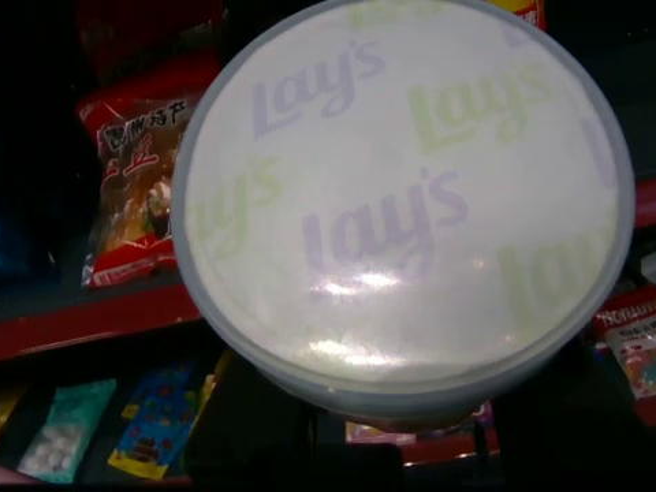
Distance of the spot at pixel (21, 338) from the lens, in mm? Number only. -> 504
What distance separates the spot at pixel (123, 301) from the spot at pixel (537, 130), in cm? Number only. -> 48.2
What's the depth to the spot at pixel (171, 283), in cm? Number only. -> 46.3
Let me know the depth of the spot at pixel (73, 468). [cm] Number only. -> 85.5
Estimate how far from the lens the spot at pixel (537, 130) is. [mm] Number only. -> 65
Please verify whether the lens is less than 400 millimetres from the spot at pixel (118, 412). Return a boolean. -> False
